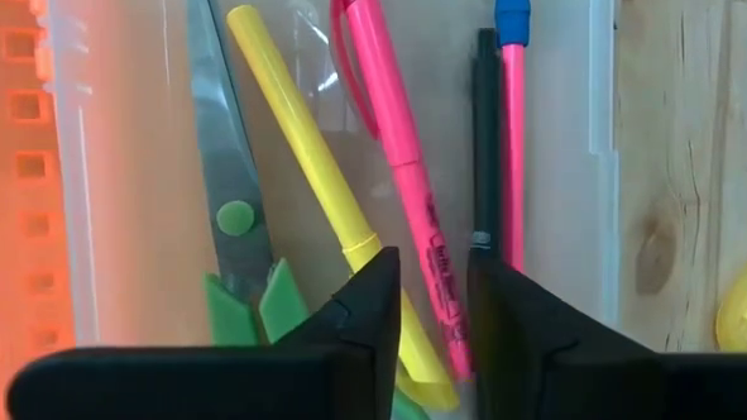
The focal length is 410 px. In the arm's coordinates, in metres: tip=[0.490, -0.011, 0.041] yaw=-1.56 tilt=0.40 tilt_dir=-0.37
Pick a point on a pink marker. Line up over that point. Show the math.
Pink marker: at (413, 187)
Where the gripper would land: (424, 260)
Error right in the image ~ -0.005 m
Error up in the image ~ 0.023 m
Image right, in the arm's axes = (cos(yaw), sin(yaw)) = (cos(-1.56), sin(-1.56)) = (0.011, -1.000)
Image up, in the arm's axes = (-sin(yaw), cos(yaw)) = (1.000, 0.011)
Move = error right * image right + error up * image up = -0.005 * (0.011, -1.000) + 0.023 * (1.000, 0.011) = (0.023, 0.005) m
New position = tip + move = (0.490, -0.011) + (0.023, 0.005) = (0.513, -0.006) m
Length of the move = sqrt(0.023**2 + 0.005**2) = 0.024 m
Lined up before moving (within 0.02 m)? 0.024 >= 0.02, so no
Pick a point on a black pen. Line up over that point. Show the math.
Black pen: at (485, 144)
Where the gripper would land: (424, 260)
Error right in the image ~ 0.019 m
Error up in the image ~ 0.037 m
Image right, in the arm's axes = (cos(yaw), sin(yaw)) = (cos(-1.56), sin(-1.56)) = (0.011, -1.000)
Image up, in the arm's axes = (-sin(yaw), cos(yaw)) = (1.000, 0.011)
Move = error right * image right + error up * image up = 0.019 * (0.011, -1.000) + 0.037 * (1.000, 0.011) = (0.037, -0.019) m
New position = tip + move = (0.490, -0.011) + (0.037, -0.019) = (0.527, -0.030) m
Length of the move = sqrt(0.037**2 + (-0.019)**2) = 0.042 m
Lined up before moving (within 0.02 m)? 0.042 >= 0.02, so no
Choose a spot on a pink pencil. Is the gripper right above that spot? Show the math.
Pink pencil: at (512, 119)
Where the gripper would land: (424, 260)
Error right in the image ~ 0.028 m
Error up in the image ~ 0.045 m
Image right, in the arm's axes = (cos(yaw), sin(yaw)) = (cos(-1.56), sin(-1.56)) = (0.011, -1.000)
Image up, in the arm's axes = (-sin(yaw), cos(yaw)) = (1.000, 0.011)
Move = error right * image right + error up * image up = 0.028 * (0.011, -1.000) + 0.045 * (1.000, 0.011) = (0.045, -0.028) m
New position = tip + move = (0.490, -0.011) + (0.045, -0.028) = (0.535, -0.039) m
Length of the move = sqrt(0.045**2 + (-0.028)**2) = 0.053 m
Lined up (within 0.02 m)? 0.053 >= 0.02, so no
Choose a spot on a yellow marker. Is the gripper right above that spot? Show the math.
Yellow marker: at (317, 182)
Where the gripper would land: (424, 260)
Error right in the image ~ -0.034 m
Error up in the image ~ 0.024 m
Image right, in the arm's axes = (cos(yaw), sin(yaw)) = (cos(-1.56), sin(-1.56)) = (0.011, -1.000)
Image up, in the arm's axes = (-sin(yaw), cos(yaw)) = (1.000, 0.011)
Move = error right * image right + error up * image up = -0.034 * (0.011, -1.000) + 0.024 * (1.000, 0.011) = (0.024, 0.034) m
New position = tip + move = (0.490, -0.011) + (0.024, 0.034) = (0.514, 0.023) m
Length of the move = sqrt(0.024**2 + 0.034**2) = 0.042 m
Lined up (within 0.02 m)? 0.042 >= 0.02, so no
